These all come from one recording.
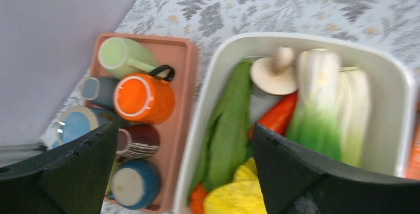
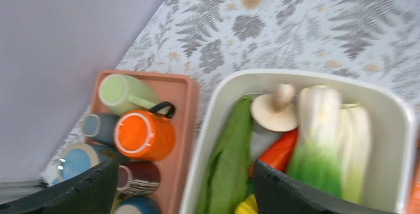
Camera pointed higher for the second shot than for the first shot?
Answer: Yes
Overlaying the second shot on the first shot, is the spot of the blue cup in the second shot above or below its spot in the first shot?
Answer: Below
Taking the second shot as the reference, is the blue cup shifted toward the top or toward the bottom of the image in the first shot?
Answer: Toward the top
